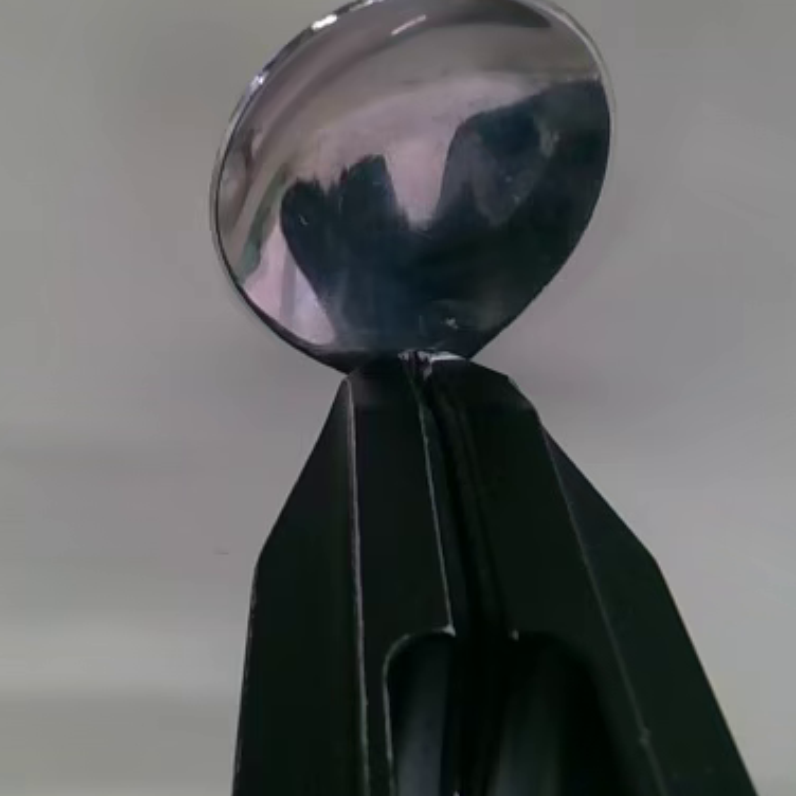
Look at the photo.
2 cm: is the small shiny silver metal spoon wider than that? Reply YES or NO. YES
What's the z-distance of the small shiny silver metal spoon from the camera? 8.9 cm
